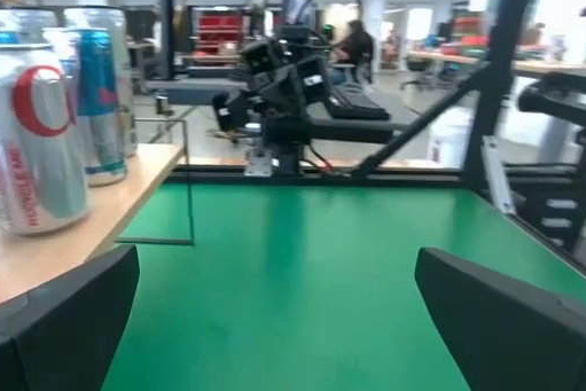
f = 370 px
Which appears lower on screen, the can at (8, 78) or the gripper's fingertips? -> the gripper's fingertips
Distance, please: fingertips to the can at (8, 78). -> 206 mm
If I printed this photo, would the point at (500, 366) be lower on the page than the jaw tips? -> yes
